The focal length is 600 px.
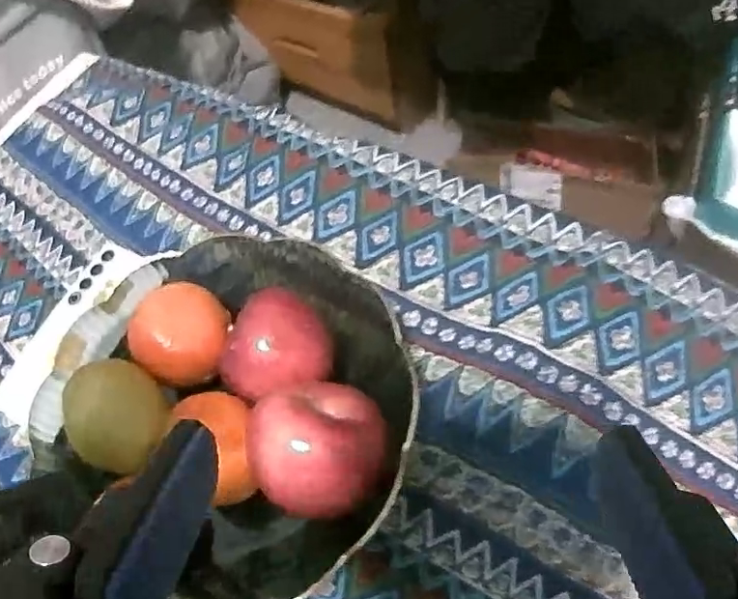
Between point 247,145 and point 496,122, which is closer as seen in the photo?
point 247,145

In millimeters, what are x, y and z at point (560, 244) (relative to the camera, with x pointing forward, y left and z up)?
(372, -124, 35)

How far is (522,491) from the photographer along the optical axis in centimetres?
29.5

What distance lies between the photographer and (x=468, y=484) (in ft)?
0.992

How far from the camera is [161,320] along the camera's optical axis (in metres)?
0.349

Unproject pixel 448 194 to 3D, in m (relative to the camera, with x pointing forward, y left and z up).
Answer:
(0.405, -0.055, 0.072)

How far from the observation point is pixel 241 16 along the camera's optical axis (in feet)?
3.079

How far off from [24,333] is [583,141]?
2.235ft

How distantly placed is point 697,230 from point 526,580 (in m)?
0.322

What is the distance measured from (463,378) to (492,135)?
1.762 feet

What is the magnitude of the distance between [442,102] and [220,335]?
70.7 centimetres

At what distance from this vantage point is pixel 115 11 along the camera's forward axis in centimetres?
59.7

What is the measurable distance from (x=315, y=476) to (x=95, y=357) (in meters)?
0.217

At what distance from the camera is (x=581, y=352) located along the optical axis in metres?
0.329

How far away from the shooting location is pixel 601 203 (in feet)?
2.151

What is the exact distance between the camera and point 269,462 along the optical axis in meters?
0.271

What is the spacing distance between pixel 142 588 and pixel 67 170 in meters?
0.512

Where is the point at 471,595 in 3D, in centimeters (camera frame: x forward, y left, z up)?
(27.1, -5.0, -14.9)

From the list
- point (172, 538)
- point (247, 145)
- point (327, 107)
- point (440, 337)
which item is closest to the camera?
point (172, 538)

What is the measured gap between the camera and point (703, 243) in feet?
1.465

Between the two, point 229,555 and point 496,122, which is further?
point 496,122

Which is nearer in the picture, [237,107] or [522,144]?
[237,107]

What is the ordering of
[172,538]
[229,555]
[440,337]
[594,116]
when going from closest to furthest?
1. [172,538]
2. [229,555]
3. [440,337]
4. [594,116]
